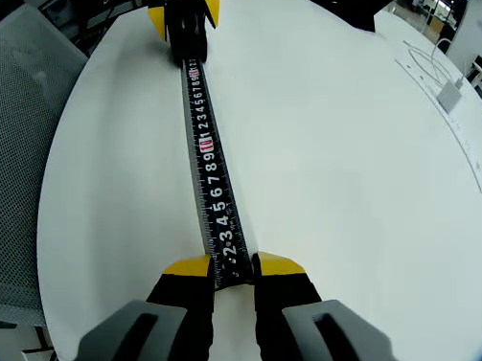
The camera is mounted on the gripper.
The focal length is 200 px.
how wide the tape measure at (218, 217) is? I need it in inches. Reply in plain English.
A grasp on the tape measure at (218, 217) requires a jaw opening of about 1.0 in.
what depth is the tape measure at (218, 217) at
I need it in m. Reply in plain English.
The tape measure at (218, 217) has a depth from the camera of 0.131 m.
